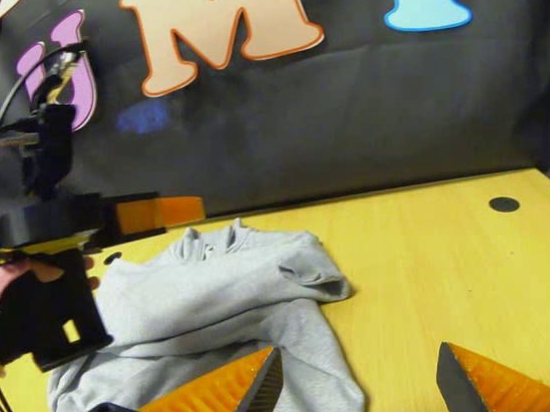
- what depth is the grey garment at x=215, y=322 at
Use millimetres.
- About 357 millimeters.
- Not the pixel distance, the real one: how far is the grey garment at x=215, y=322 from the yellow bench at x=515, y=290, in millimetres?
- About 361 millimeters.
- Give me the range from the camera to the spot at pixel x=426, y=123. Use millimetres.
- About 553 millimeters.
